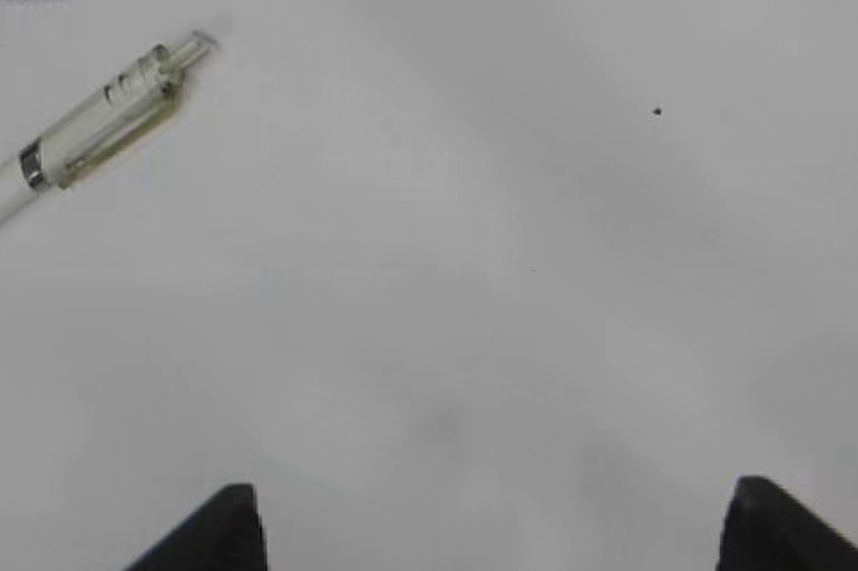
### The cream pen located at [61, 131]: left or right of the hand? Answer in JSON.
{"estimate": "left"}

